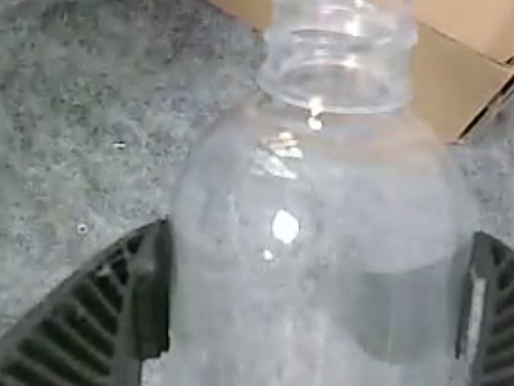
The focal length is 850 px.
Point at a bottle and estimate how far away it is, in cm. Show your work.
Position in the image: (318, 220)
Edge pixels: (176, 272), (461, 283)
Size in the image = sqrt((461 - 176)^2 + (283 - 272)^2) = 285 px
Real size: about 4.4 cm
Depth = focal length * real size / size in the image = 850 * 4.4 / 285 = 13.1 cm
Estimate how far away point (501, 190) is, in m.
0.229
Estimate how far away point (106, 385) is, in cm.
10.1
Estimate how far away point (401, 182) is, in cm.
12.8
